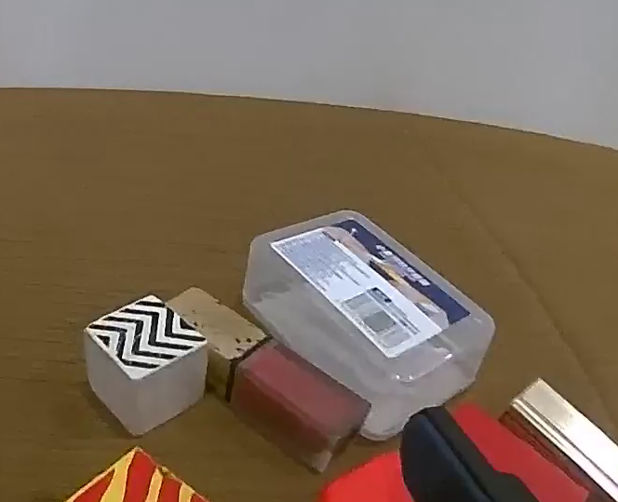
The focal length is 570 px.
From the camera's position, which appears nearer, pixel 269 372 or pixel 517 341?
pixel 269 372

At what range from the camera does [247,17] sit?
0.419m

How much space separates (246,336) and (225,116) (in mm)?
258

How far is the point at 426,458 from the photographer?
10.1cm

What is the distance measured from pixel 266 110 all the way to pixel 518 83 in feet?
0.765

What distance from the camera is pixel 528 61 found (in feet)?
1.551

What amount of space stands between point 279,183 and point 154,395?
0.203 meters

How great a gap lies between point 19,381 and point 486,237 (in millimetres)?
286

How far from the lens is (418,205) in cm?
37.8

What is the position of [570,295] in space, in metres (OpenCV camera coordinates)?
(0.164, 0.027, 0.331)

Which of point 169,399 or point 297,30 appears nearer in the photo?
point 169,399

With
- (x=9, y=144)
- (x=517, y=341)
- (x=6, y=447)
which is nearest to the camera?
(x=6, y=447)

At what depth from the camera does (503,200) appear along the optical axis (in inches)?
16.07

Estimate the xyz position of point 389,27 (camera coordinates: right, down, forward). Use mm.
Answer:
(71, -177, 440)

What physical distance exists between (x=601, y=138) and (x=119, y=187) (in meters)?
0.466

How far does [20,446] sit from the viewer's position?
17.3 cm

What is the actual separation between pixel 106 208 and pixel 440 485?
26.3 cm

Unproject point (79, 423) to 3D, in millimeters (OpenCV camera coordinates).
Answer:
(-80, 63, 189)

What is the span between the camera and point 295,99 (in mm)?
462

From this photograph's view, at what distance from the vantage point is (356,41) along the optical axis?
0.442 m

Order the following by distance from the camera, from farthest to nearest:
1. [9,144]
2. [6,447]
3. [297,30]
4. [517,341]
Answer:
1. [297,30]
2. [9,144]
3. [517,341]
4. [6,447]

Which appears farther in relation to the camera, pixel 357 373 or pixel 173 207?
pixel 173 207

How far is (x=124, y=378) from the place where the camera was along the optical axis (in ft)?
0.578
